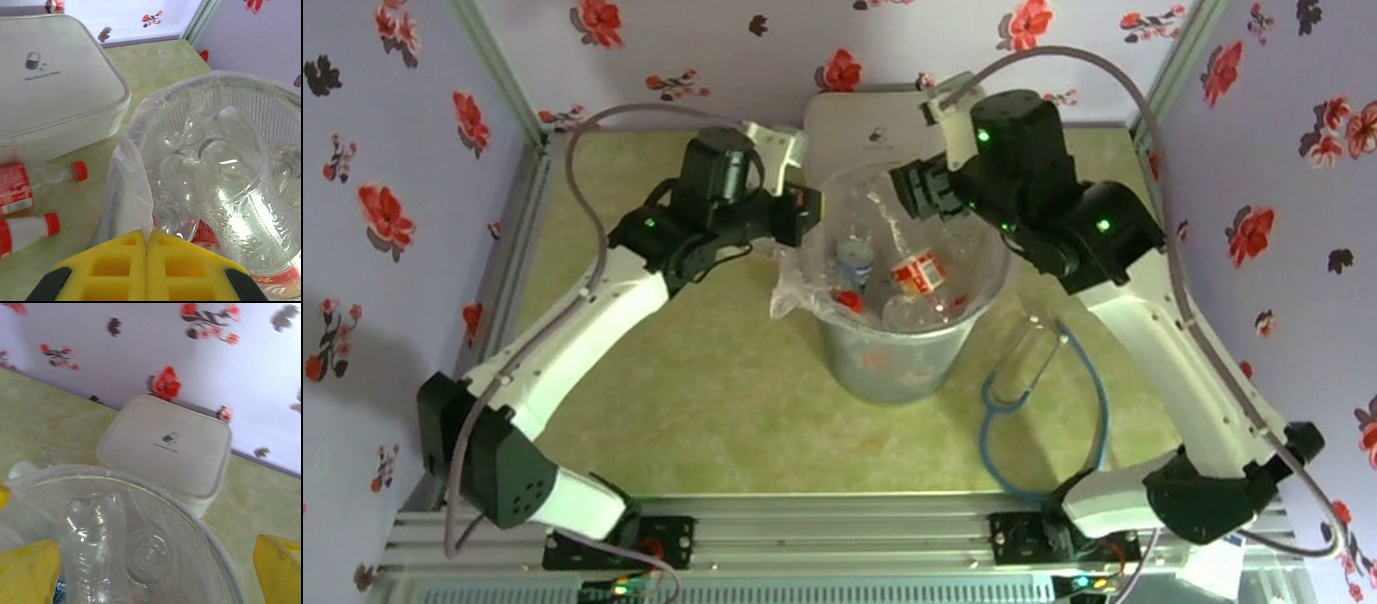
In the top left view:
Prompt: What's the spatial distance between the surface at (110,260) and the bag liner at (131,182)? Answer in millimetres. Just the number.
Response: 39

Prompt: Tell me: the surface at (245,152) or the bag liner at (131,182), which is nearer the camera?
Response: bag liner at (131,182)

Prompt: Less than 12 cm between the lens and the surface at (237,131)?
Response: no

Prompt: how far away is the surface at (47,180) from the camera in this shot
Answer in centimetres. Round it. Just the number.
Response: 33

